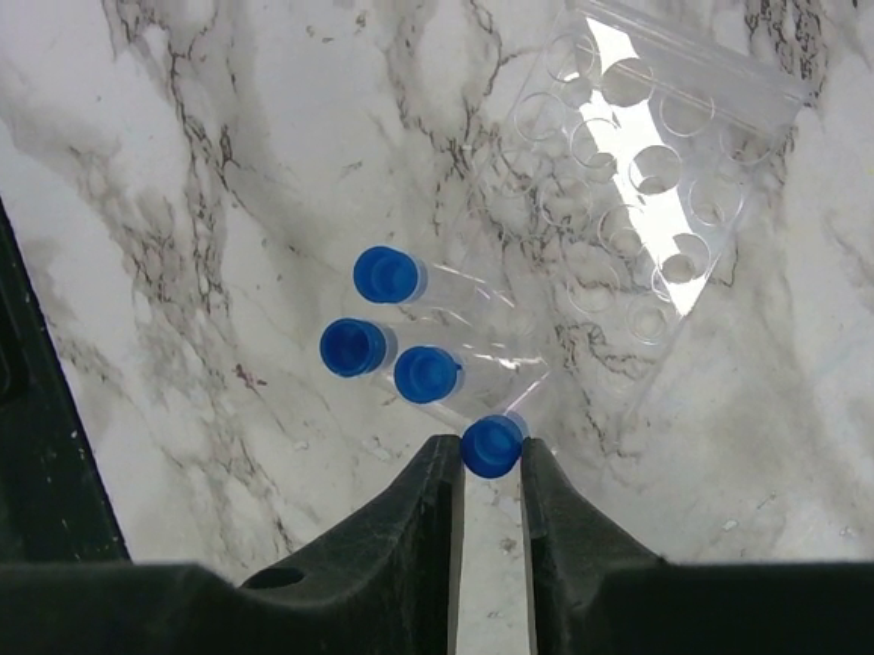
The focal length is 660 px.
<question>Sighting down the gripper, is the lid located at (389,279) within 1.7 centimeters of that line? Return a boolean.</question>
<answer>False</answer>
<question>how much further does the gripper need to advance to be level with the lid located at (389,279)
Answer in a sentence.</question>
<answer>The forward offset of the lid located at (389,279) from the gripper's fingertips along the tool axis is 2.6 centimeters.</answer>
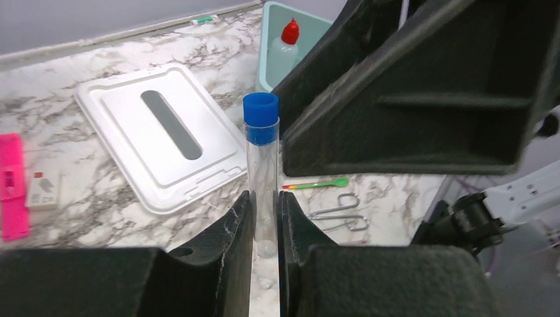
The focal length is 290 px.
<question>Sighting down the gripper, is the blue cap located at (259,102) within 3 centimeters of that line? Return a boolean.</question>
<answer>False</answer>
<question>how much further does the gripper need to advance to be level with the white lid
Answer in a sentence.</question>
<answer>The forward offset of the white lid from the gripper's fingertips along the tool axis is 25.9 centimeters.</answer>
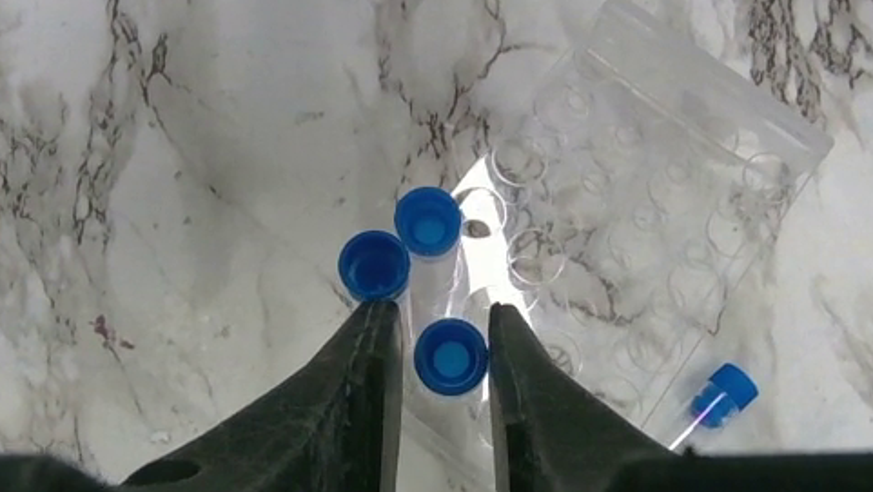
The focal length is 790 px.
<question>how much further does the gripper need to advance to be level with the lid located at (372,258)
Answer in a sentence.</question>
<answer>The forward offset of the lid located at (372,258) from the gripper's fingertips along the tool axis is 0.6 centimeters.</answer>
